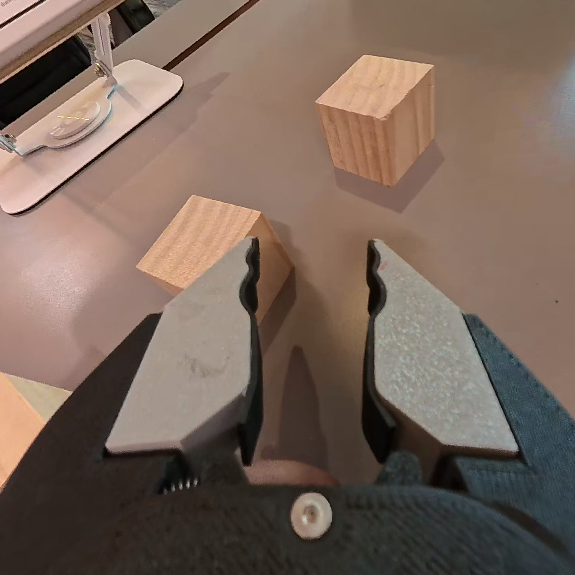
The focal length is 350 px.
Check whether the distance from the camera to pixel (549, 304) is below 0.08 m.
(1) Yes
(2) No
(2) No
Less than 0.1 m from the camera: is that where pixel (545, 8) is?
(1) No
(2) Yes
(1) No
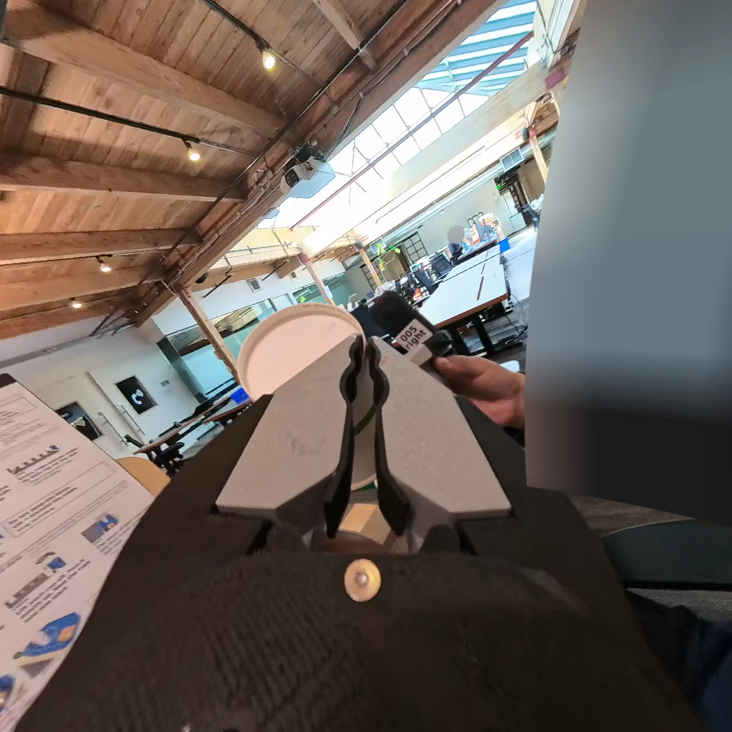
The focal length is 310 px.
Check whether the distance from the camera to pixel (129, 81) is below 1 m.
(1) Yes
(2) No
(2) No
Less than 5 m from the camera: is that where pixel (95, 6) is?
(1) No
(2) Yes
(2) Yes
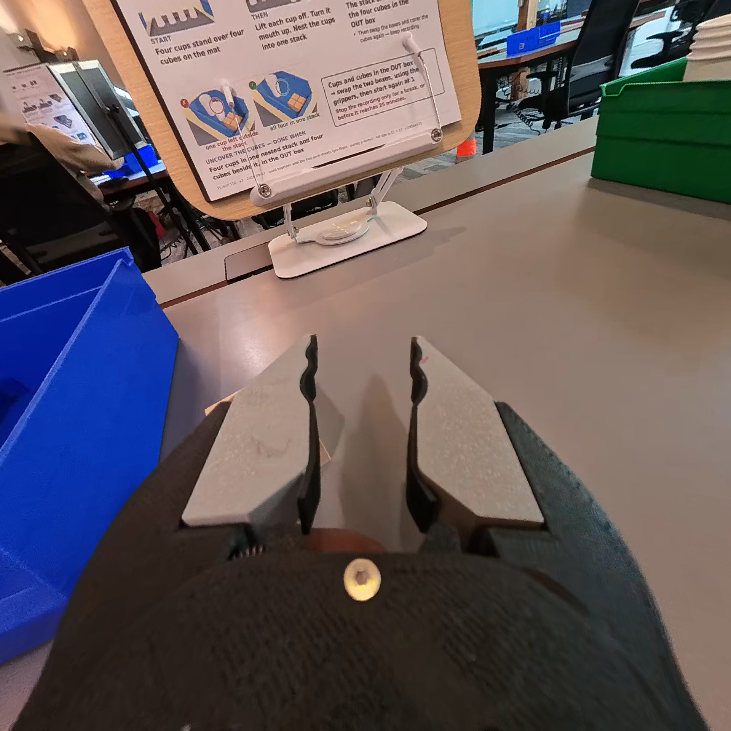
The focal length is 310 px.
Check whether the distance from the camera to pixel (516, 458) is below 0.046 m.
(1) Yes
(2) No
(2) No
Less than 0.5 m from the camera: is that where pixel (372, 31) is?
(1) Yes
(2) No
(1) Yes
